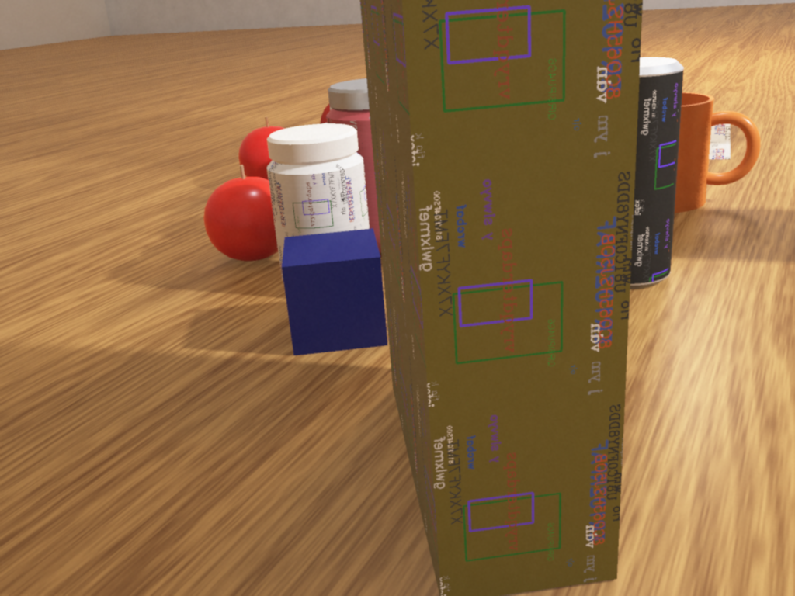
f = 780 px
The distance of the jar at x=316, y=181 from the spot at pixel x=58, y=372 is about 18.4 centimeters.
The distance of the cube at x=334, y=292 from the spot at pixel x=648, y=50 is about 150.1 centimeters.
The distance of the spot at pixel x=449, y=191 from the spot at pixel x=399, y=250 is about 6.5 centimeters.
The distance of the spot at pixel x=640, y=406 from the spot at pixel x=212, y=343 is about 24.2 centimeters.
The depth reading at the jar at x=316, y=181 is 47.7 centimeters.
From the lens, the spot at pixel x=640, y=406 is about 36.0 centimeters away.
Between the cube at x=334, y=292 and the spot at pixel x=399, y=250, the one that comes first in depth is the spot at pixel x=399, y=250.
